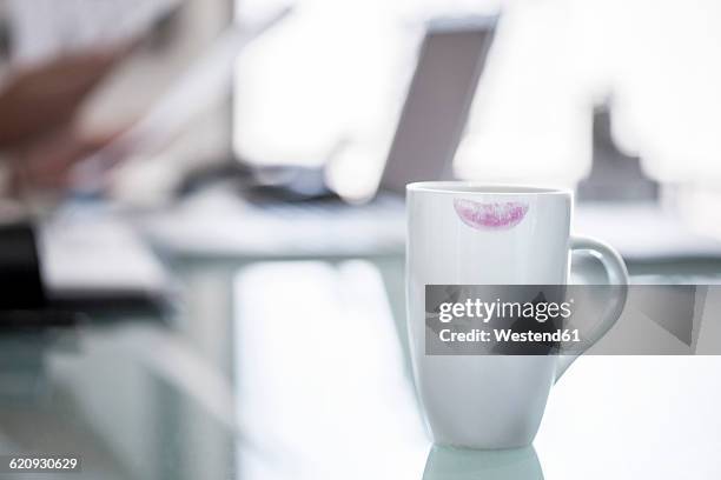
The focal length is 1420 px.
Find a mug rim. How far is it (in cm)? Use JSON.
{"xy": [483, 188], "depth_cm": 70.7}
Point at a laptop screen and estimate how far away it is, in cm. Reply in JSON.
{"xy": [437, 101], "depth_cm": 148.1}
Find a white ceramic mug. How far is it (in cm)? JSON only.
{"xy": [491, 257], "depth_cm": 67.6}
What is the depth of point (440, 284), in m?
0.69
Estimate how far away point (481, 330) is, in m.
0.68
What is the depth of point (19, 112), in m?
1.54
